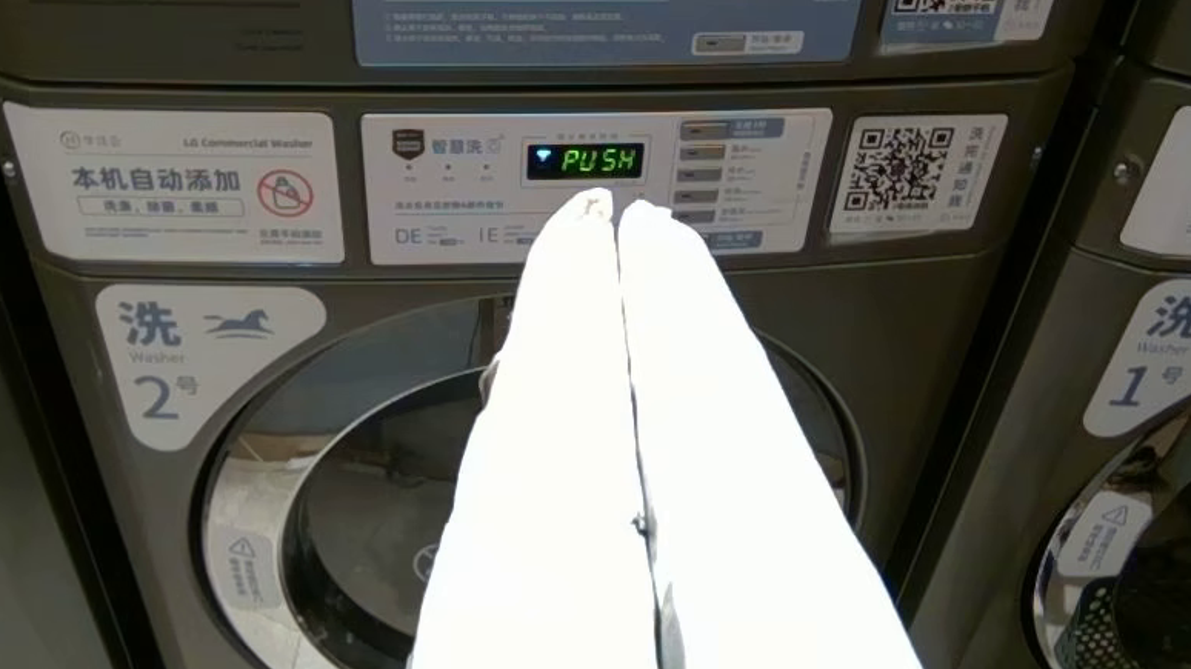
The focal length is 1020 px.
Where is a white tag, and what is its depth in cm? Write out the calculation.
Pixel: (162, 183)
Opposite edges: (24, 181), (338, 190)
Apparent size = √((338 - 24)² + (190 - 181)²) = 314 px
True size ≈ 18.7 cm
Depth = focal length × true size / apparent size = 1020 × 18.7 / 314 = 60.7 cm
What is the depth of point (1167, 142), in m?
0.63
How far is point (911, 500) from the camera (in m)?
0.93
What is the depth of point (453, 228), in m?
0.63
